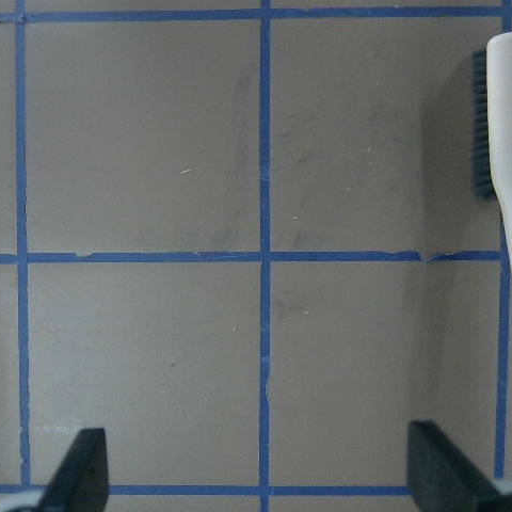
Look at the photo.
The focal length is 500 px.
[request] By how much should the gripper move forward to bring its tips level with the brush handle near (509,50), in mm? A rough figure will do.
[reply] 295 mm
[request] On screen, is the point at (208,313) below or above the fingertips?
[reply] above
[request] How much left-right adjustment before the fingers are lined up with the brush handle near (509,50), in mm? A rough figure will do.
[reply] 241 mm to the right
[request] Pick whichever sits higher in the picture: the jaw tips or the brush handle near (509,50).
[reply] the brush handle near (509,50)
